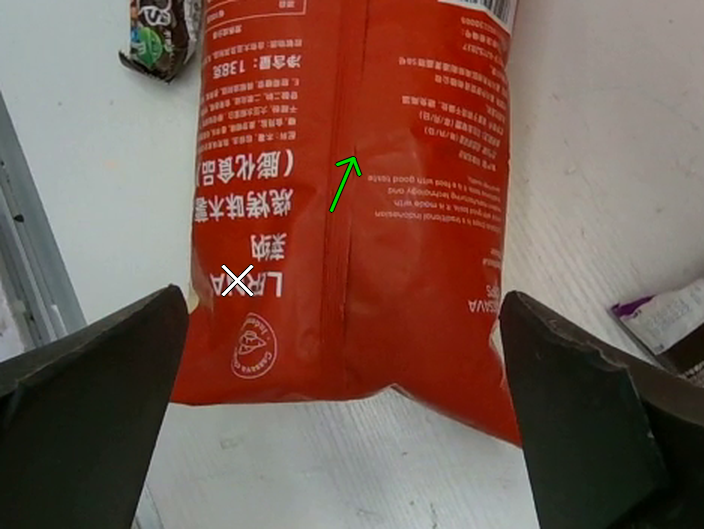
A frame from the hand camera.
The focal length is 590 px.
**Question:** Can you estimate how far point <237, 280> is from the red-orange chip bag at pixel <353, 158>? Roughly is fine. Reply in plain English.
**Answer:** Just about 72 millimeters.

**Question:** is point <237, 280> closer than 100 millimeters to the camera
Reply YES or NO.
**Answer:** NO

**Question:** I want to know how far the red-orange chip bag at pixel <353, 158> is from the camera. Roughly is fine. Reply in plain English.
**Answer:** About 227 millimeters.

